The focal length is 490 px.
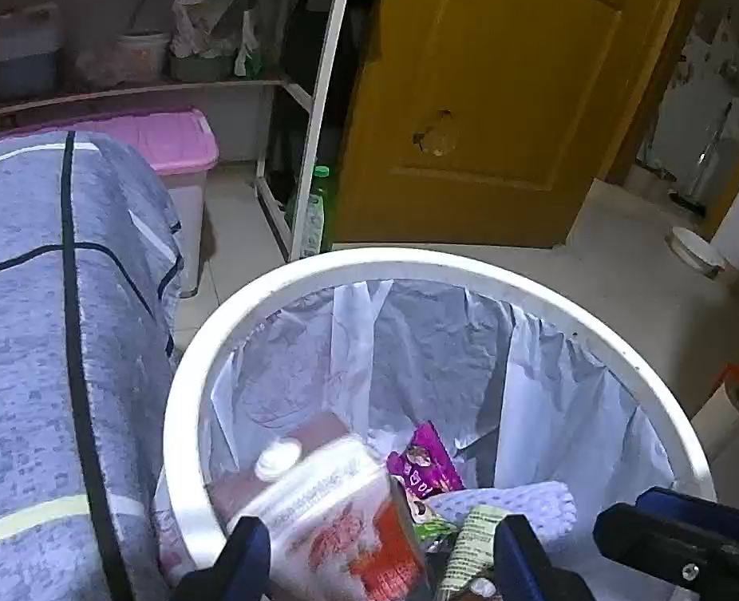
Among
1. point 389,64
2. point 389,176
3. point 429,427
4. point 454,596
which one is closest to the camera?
point 454,596

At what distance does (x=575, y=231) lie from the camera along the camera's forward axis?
5.737 ft

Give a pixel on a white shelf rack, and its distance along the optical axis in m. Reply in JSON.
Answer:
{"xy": [323, 90], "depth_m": 0.856}

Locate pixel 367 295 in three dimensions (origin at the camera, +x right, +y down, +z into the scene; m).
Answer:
(-0.001, -0.003, 0.270)

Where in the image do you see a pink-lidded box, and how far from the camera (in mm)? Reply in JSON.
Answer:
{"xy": [179, 146], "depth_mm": 828}

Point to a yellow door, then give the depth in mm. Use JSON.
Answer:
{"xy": [491, 50], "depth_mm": 1039}

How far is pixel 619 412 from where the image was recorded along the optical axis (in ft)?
0.789

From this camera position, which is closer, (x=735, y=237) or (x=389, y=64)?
(x=389, y=64)

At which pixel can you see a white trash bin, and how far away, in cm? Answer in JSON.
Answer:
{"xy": [547, 298], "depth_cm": 27.2}

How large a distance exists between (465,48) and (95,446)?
3.700ft

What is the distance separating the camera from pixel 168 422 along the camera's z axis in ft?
0.504

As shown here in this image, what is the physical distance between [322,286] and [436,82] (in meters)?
0.966

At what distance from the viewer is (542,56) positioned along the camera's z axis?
3.554 feet

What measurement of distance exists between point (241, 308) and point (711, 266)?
224.1cm

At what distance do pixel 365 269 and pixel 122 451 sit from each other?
0.517 feet

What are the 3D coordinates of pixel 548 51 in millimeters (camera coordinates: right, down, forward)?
(437, -654, 1079)

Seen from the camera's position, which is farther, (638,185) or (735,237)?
(638,185)

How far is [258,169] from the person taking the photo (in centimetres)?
133.4

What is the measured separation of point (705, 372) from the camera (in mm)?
1233

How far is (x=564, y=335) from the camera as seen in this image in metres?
0.269

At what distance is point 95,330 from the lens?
185 mm

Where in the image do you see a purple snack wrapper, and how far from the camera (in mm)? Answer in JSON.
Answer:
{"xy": [427, 465], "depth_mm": 310}
